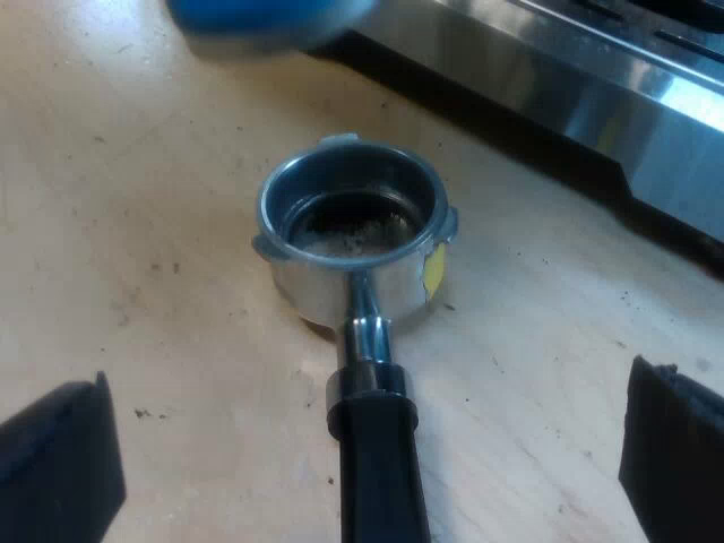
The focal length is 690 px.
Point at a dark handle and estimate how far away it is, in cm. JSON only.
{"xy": [373, 427], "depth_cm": 18.4}
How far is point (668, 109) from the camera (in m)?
0.229
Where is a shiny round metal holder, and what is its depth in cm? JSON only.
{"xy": [358, 223], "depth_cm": 24.4}
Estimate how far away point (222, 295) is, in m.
0.239
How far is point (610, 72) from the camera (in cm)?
23.8
